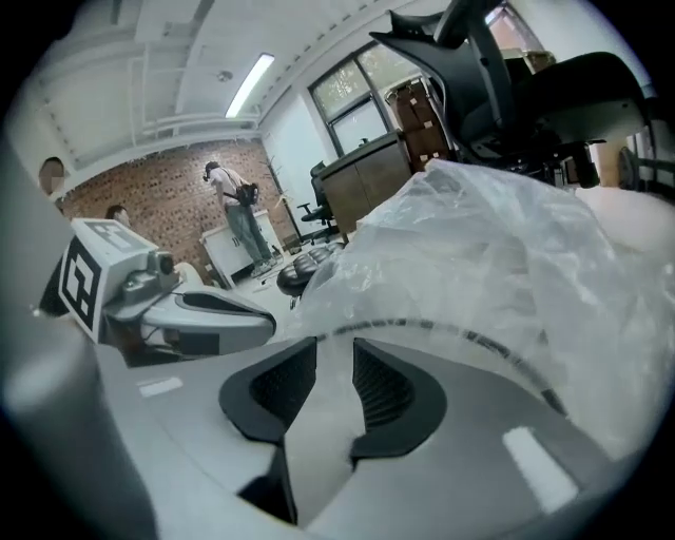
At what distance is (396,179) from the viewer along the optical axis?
1.017 metres

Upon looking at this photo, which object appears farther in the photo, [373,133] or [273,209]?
[273,209]

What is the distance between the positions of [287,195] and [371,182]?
218.6 cm

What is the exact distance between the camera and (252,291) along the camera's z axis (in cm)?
138.1

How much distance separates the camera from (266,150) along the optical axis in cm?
271.5

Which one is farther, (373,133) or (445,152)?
(373,133)

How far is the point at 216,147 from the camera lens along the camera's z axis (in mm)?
2050

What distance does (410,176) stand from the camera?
950mm

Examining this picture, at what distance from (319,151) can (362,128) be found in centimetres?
75.3

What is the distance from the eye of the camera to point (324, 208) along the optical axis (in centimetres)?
210.8

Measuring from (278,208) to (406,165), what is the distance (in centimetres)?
240.8

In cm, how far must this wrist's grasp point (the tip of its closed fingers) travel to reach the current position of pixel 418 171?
123.4

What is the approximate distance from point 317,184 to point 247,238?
1.365 metres

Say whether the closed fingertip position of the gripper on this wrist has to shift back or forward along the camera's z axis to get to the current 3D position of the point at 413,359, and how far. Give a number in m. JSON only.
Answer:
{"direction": "back", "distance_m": 0.035}

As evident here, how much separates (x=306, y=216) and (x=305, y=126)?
5.123 feet

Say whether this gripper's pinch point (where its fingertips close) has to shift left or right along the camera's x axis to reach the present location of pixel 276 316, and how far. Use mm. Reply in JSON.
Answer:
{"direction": "left", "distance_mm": 302}

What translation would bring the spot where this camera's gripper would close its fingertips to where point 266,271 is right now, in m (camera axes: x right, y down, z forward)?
(-0.883, 0.042, 1.839)

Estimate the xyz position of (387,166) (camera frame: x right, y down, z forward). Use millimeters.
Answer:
(370, -700, 1001)

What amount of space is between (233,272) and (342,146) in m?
2.552

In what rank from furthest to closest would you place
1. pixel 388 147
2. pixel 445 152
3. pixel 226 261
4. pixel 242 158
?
pixel 242 158
pixel 226 261
pixel 388 147
pixel 445 152

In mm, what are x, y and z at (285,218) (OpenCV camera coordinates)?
(-946, -853, 2853)

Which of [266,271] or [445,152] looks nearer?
[445,152]

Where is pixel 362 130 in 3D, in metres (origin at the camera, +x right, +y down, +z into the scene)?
(0.400, -2.017, 1.961)

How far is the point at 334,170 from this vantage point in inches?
48.94

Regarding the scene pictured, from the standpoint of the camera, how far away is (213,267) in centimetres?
208.1

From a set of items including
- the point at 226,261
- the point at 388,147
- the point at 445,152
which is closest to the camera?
the point at 445,152

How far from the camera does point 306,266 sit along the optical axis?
0.575 meters
